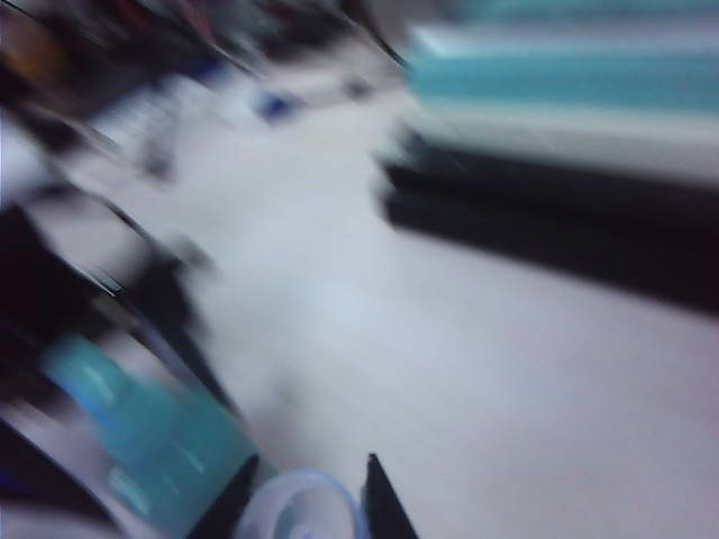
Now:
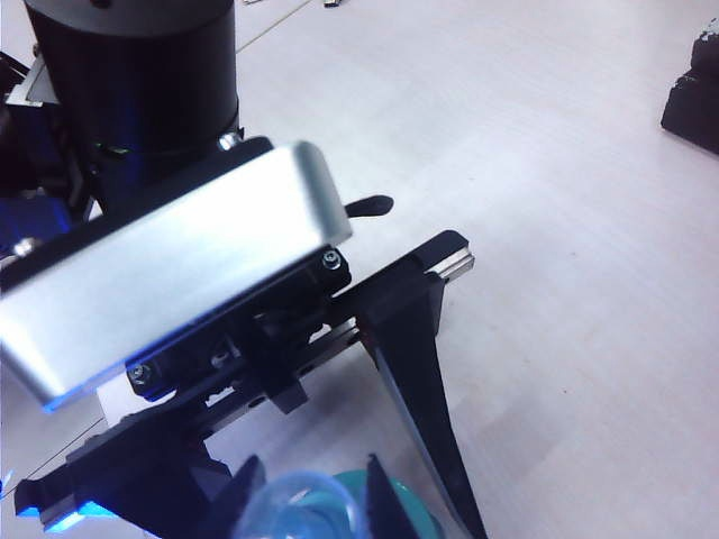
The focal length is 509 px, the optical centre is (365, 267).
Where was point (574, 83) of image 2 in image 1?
[335, 212]
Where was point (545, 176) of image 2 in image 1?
[316, 275]
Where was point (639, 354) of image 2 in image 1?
[378, 378]
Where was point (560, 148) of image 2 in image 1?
[326, 255]
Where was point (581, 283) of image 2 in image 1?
[340, 340]
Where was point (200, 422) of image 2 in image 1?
moved
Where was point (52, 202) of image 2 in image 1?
moved
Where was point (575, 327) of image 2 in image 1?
[336, 372]
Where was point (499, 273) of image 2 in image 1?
[282, 348]
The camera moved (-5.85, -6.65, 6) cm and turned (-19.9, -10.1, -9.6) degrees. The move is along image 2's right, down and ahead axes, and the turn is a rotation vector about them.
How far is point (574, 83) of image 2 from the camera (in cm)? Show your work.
In image 1: (335, 212)
Lens distortion: small
Corrected for the turn = (335, 212) rotated by (19.9, 10.1, 9.6) degrees = (454, 20)
Disparity in x = 454 - 574 = -120 px
Pixels from centre = 454 - 365 = 89 px
Depth = (focal length * move right - pixels from centre * move ahead) / disparity = (509 * (-5.85) - 89 * 6) / (-120) = (-2977.65 - 534) / (-120) = -3511.65 / (-120) = 29.3 cm
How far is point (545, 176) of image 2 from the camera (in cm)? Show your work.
In image 1: (316, 275)
Lens distortion: small
Corrected for the turn = (316, 275) rotated by (19.9, 10.1, 9.6) degrees = (421, 91)
Disparity in x = 421 - 545 = -124 px
Pixels from centre = 421 - 365 = 56 px
Depth = (focal length * move right - pixels from centre * move ahead) / disparity = (509 * (-5.85) - 56 * 6) / (-124) = (-2977.65 - 336) / (-124) = -3313.65 / (-124) = 26.7 cm
